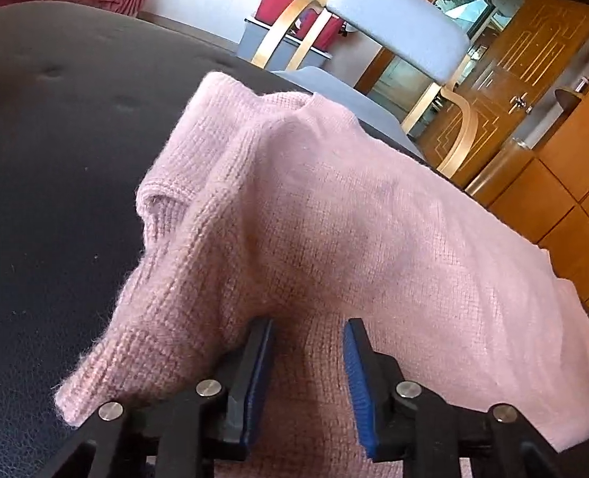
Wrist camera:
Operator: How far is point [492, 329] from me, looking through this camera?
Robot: 173 millimeters.
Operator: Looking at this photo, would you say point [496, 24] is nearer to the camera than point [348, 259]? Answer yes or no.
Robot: No.
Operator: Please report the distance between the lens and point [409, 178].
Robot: 231 millimeters.
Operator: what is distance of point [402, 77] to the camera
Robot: 2823 millimeters.
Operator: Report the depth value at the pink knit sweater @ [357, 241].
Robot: 164 millimeters.
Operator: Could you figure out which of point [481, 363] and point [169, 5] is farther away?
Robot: Point [169, 5].
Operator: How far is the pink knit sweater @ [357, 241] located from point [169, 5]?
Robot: 2610 millimeters.
